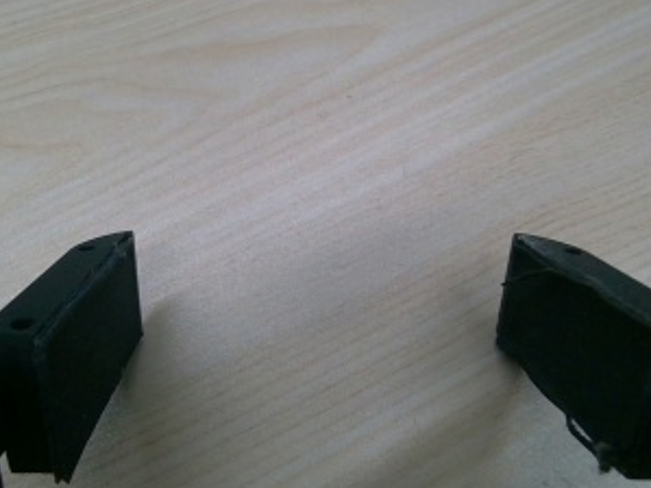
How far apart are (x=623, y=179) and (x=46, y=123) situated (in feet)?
0.521

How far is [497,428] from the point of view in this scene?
10.0 centimetres

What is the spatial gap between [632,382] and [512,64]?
111 mm

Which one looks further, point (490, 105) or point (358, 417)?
point (490, 105)

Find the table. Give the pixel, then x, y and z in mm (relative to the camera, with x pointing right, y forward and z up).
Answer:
[273,116], at (-15, 133, 36)

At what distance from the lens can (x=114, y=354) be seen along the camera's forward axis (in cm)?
7.8

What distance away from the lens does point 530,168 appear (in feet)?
0.432

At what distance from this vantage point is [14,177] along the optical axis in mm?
117

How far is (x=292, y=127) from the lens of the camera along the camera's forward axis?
132mm

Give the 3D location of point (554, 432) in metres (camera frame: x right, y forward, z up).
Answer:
(0.046, 0.101, -0.038)

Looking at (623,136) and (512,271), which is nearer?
(512,271)

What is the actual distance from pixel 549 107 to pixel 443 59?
0.034 m

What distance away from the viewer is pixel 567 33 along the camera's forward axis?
159 millimetres

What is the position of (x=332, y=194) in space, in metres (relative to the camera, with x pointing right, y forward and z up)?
(0.001, 0.123, 0.013)

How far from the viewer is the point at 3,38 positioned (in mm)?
141

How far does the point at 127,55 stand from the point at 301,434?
0.122 m

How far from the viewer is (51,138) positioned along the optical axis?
4.88 inches

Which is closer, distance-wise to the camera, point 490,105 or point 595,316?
point 595,316
